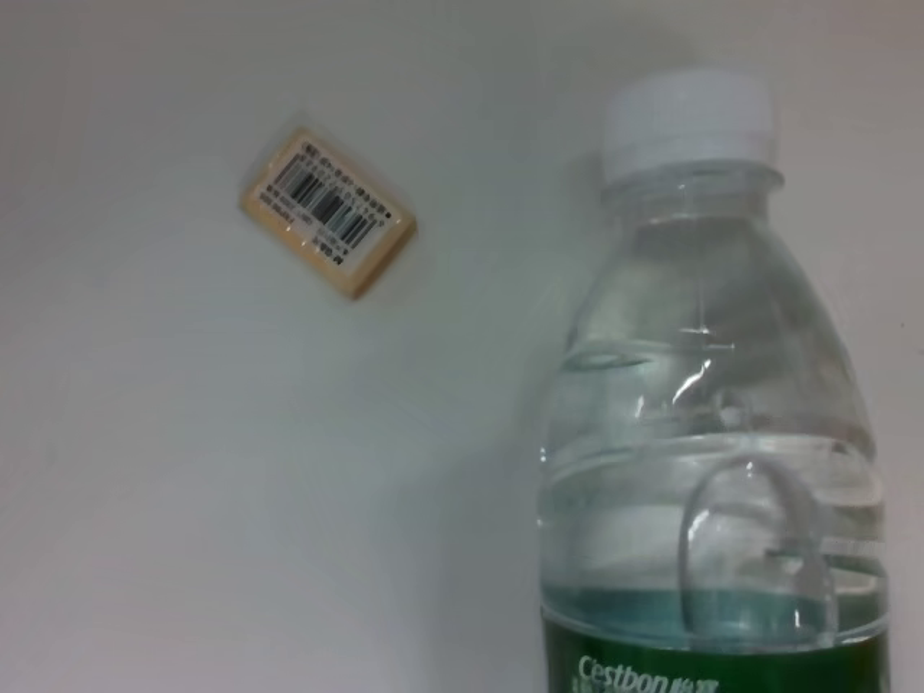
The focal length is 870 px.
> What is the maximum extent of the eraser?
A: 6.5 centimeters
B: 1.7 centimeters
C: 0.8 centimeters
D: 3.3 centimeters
D
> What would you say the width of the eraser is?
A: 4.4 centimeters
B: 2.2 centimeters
B
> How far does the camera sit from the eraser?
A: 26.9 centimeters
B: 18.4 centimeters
B
